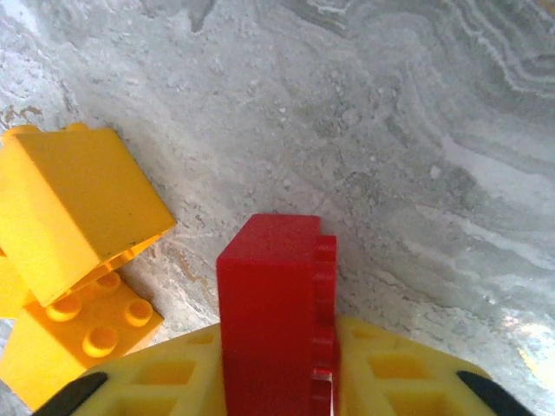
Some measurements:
Q: What's the depth to the surface at <312, 161>?
A: I'd say 9.0 centimetres.
Q: What's the depth to the surface at <108, 340>?
A: I'd say 10.4 centimetres.
Q: What's the depth to the surface at <299, 262>?
A: I'd say 6.6 centimetres.
Q: What's the depth to the surface at <281, 305>?
A: I'd say 6.8 centimetres.
Q: What's the depth to the surface at <360, 120>?
A: I'd say 8.3 centimetres.
Q: What's the depth to the surface at <221, 367>?
A: I'd say 7.0 centimetres.
Q: Measure the straight-line distance from the surface at <108, 340> to the surface at <143, 80>.
A: roughly 8.1 centimetres
Q: Camera distance of the surface at <143, 80>?
A: It's roughly 10.2 centimetres from the lens.
